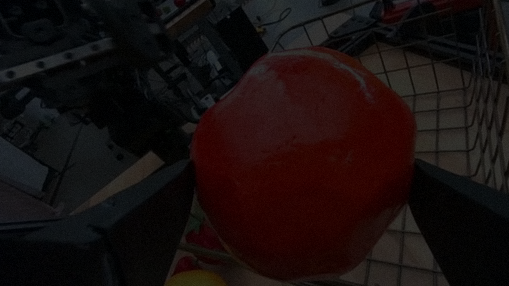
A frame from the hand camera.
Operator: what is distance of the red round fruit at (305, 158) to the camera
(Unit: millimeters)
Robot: 85mm.
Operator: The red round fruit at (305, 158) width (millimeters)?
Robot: 68mm.
